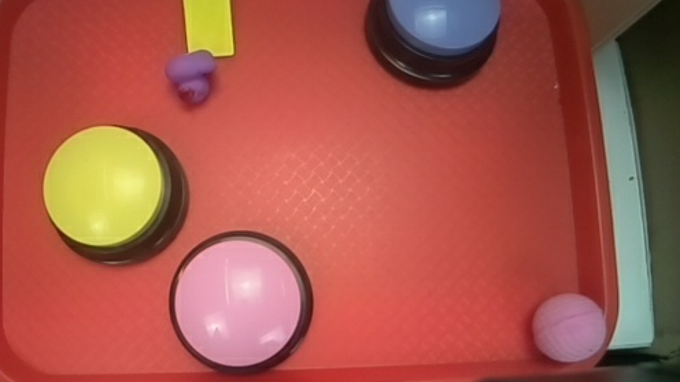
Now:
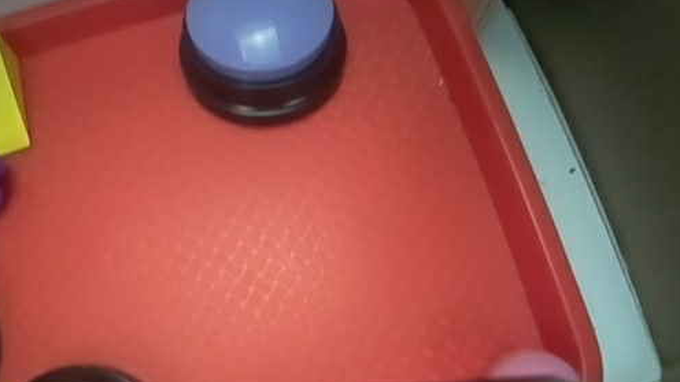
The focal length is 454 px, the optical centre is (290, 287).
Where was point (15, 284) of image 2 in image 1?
[208, 161]
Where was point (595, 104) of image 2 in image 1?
[662, 135]
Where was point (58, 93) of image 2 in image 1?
[261, 18]
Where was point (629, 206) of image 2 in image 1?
[665, 214]
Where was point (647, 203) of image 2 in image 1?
[678, 215]
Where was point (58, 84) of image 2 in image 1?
[262, 10]
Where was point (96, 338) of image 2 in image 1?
[265, 216]
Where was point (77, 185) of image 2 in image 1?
[268, 97]
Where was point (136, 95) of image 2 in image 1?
[325, 36]
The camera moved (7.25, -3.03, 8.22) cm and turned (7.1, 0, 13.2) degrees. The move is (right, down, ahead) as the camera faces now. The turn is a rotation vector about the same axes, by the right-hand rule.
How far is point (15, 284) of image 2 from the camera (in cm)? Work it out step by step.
Same point in image 1: (208, 161)
Lens distortion: too large to triangulate
Estimated depth ≈ 22.6 cm
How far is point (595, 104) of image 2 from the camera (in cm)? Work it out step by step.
Same point in image 1: (662, 135)
Lens distortion: too large to triangulate
Estimated depth ≈ 21.7 cm
